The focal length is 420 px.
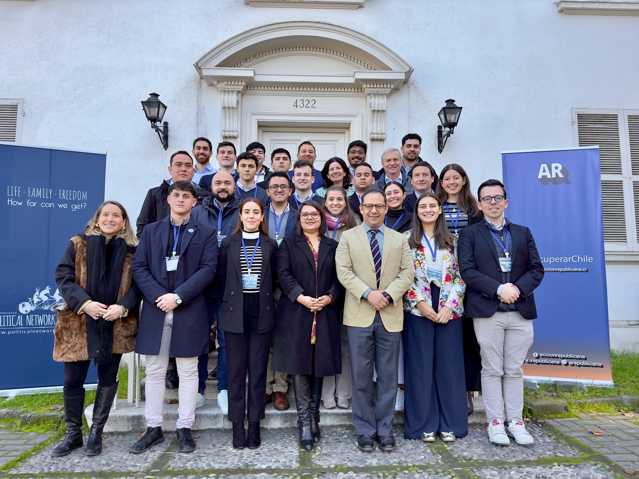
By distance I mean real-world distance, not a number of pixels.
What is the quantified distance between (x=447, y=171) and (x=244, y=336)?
231cm

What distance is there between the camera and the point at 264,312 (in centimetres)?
321

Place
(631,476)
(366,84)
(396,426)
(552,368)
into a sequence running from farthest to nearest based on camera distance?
1. (366,84)
2. (552,368)
3. (396,426)
4. (631,476)

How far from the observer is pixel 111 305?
3.18m

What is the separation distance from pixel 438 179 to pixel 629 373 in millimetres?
3509

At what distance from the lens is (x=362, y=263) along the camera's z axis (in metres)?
3.28

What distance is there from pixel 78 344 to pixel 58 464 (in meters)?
0.83

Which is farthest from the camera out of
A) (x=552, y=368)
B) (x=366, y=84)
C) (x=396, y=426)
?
(x=366, y=84)

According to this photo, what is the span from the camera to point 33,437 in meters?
3.49

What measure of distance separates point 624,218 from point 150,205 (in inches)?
271

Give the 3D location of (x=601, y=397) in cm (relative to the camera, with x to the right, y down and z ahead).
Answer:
(291, 163, 428)

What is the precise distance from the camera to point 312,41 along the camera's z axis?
250 inches

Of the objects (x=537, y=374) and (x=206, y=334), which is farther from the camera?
(x=537, y=374)

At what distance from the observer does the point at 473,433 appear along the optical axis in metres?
3.44

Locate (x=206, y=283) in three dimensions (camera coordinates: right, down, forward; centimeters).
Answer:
(-88, 35, 322)

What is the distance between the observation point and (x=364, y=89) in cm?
638

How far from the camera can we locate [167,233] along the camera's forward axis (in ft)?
10.8

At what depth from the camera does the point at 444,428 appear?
3.32 meters

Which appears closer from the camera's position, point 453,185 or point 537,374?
point 453,185

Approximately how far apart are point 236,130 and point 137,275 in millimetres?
3587

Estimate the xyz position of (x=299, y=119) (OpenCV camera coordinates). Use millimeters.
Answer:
(-308, -1857, 6445)

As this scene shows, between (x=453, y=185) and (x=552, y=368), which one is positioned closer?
(x=453, y=185)

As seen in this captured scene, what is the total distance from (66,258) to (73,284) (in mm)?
227
